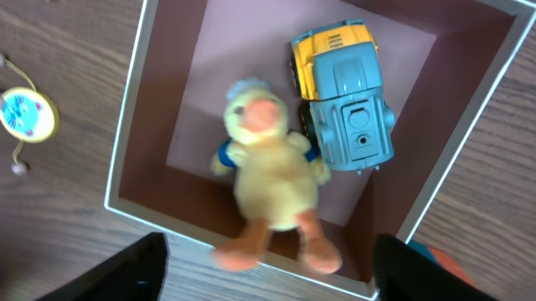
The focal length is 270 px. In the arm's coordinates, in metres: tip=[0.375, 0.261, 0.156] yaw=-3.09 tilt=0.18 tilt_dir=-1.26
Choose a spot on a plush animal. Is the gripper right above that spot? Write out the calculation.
Plush animal: at (283, 170)
Where the gripper would land: (273, 160)
Error right in the image ~ 0.008 m
Error up in the image ~ -0.006 m
Image right, in the arm's axes = (cos(yaw), sin(yaw)) = (cos(-3.09), sin(-3.09)) = (-0.999, -0.052)
Image up, in the arm's axes = (-sin(yaw), cos(yaw)) = (0.052, -0.999)
Move = error right * image right + error up * image up = 0.008 * (-0.999, -0.052) + (-0.006) * (0.052, -0.999) = (-0.008, 0.006) m
New position = tip + move = (0.375, 0.261) + (-0.008, 0.006) = (0.367, 0.267) m
Distance to move = sqrt((-0.008)**2 + 0.006**2) = 0.010 m
Lined up (within 0.02 m)? 0.010 < 0.02, so yes
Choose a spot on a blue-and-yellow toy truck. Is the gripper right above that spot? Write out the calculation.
Blue-and-yellow toy truck: at (347, 117)
Where the gripper would land: (273, 160)
Error right in the image ~ 0.048 m
Error up in the image ~ 0.034 m
Image right, in the arm's axes = (cos(yaw), sin(yaw)) = (cos(-3.09), sin(-3.09)) = (-0.999, -0.052)
Image up, in the arm's axes = (-sin(yaw), cos(yaw)) = (0.052, -0.999)
Move = error right * image right + error up * image up = 0.048 * (-0.999, -0.052) + 0.034 * (0.052, -0.999) = (-0.046, -0.036) m
New position = tip + move = (0.375, 0.261) + (-0.046, -0.036) = (0.329, 0.225) m
Distance to move = sqrt((-0.046)**2 + (-0.036)**2) = 0.058 m
Lined up (within 0.02 m)? 0.058 >= 0.02, so no
